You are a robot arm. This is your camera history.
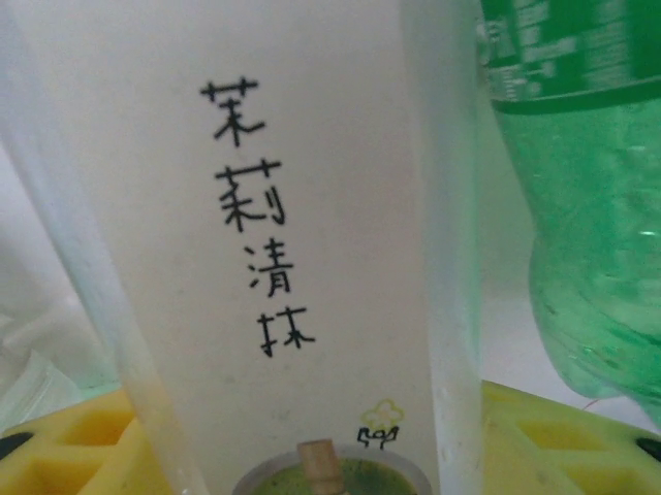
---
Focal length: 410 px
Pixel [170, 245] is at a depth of 4.9 centimetres.
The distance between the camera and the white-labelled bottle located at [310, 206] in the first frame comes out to 4.8 centimetres.
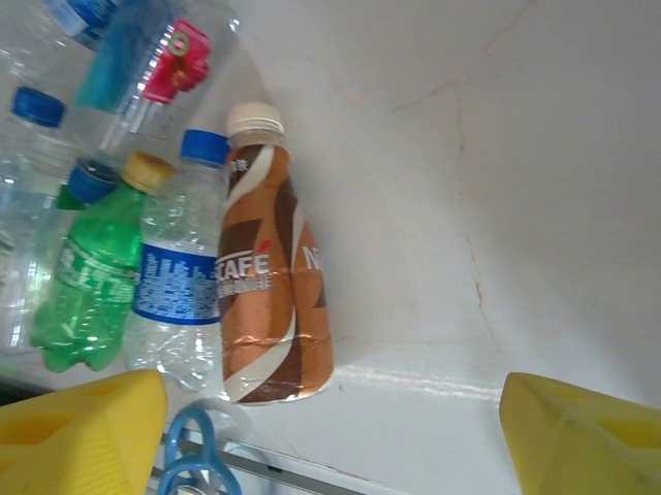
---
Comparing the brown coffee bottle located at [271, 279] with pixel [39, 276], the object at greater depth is pixel [39, 276].
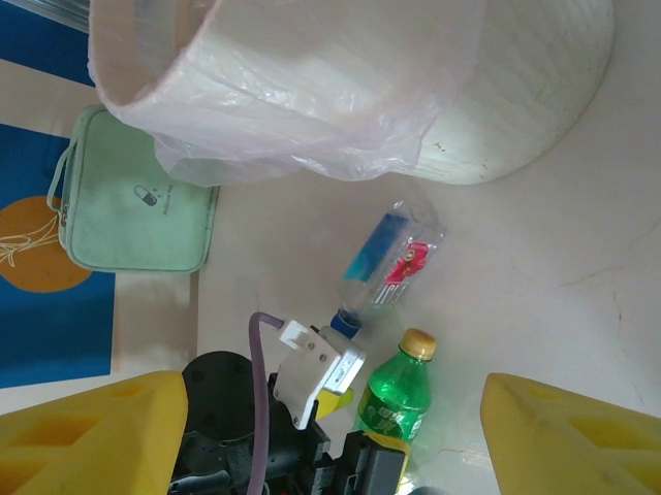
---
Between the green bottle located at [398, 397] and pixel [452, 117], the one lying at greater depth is the green bottle located at [398, 397].
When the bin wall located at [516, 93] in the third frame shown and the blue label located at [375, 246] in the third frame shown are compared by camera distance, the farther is the blue label.
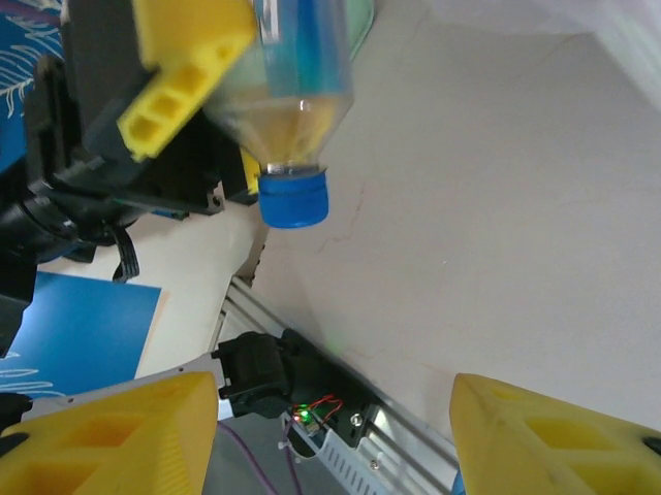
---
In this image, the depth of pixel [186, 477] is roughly 7.7 centimetres.
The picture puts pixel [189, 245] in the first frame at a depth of 4.9 centimetres.
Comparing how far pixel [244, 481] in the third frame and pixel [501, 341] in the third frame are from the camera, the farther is pixel [501, 341] in the third frame.
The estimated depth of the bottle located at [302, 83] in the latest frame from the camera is 14.6 centimetres.
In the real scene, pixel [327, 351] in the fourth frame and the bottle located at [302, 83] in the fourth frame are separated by 44.9 centimetres, point to point.
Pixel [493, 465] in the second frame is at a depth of 21.1 centimetres.
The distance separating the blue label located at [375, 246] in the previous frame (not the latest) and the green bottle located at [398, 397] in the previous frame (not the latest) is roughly 14.0 centimetres.
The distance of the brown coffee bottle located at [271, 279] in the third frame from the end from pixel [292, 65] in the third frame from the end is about 13.7 centimetres.
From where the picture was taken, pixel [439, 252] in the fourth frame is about 44.8 centimetres away.
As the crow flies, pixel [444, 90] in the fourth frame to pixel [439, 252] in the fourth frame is 20.1 centimetres.
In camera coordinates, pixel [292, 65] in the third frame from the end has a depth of 24.8 centimetres.
